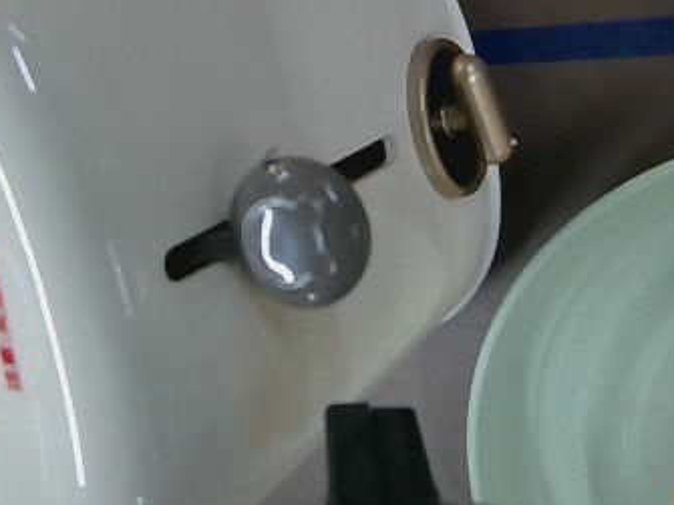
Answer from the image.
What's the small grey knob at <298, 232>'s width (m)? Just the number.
0.021
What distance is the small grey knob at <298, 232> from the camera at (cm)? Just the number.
14.3
